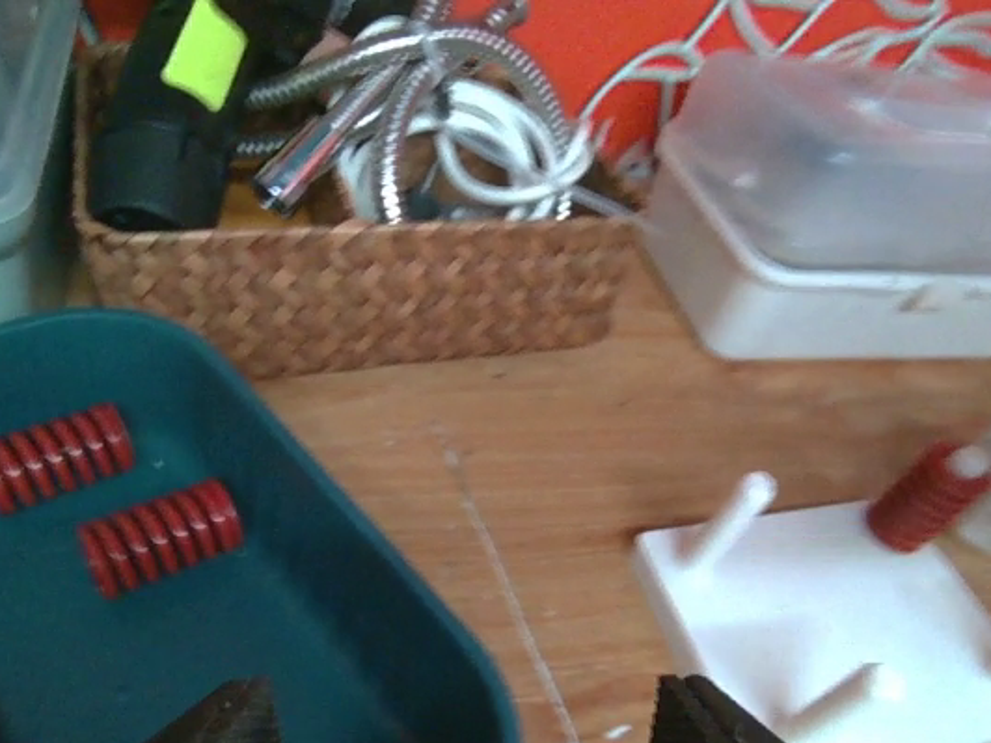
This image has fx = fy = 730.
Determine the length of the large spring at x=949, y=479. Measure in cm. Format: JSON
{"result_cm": 6.0}

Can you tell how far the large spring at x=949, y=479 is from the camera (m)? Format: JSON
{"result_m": 0.318}

